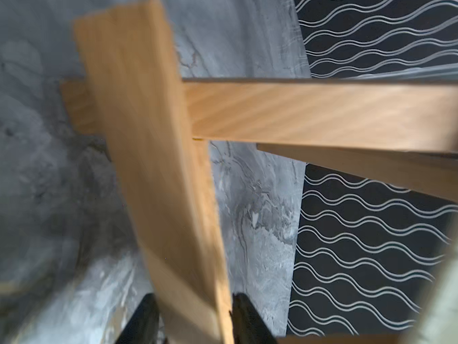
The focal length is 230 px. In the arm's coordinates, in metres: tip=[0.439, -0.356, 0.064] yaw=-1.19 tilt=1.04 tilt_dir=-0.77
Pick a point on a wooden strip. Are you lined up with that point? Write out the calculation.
Wooden strip: pixel (134, 81)
Going straight down, the gripper lands at: (127, 276)
Error right in the picture ≈ -0.035 m, after correcting for the viewing angle (in raw pixels, the point is right of the landing spot)
Error up in the picture ≈ 0.077 m
Picture right, in the arm's axes = (cos(yaw), sin(yaw)) = (cos(-1.19), sin(-1.19)) = (0.372, -0.928)
Picture up, in the arm's axes = (-sin(yaw), cos(yaw)) = (0.928, 0.372)
Move = error right × picture right + error up × picture up = -0.035 × (0.372, -0.928) + 0.077 × (0.928, 0.372) = (0.058, 0.061) m
Goal = tip + move = (0.439, -0.356) + (0.058, 0.061) = (0.497, -0.295) m
Distance to move = √(0.058² + 0.061²) = 0.084 m
Lined up (within 0.02 m)? 0.084 ≥ 0.02, so no
